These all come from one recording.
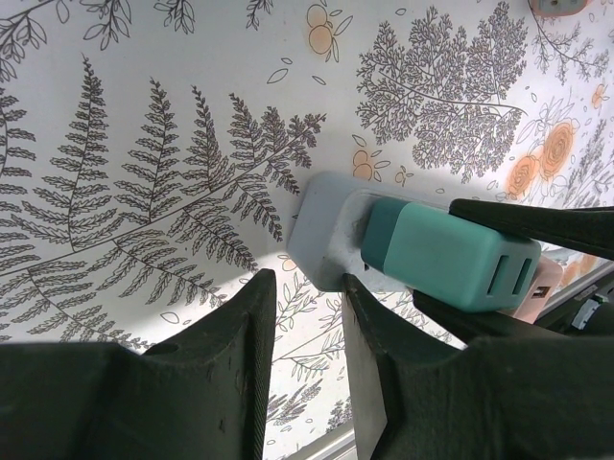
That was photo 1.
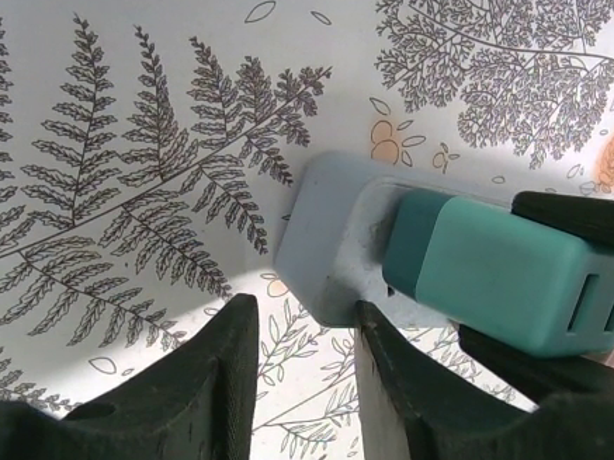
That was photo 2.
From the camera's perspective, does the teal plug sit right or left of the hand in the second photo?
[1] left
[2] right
[2]
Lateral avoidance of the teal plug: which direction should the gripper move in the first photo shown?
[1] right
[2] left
[2]
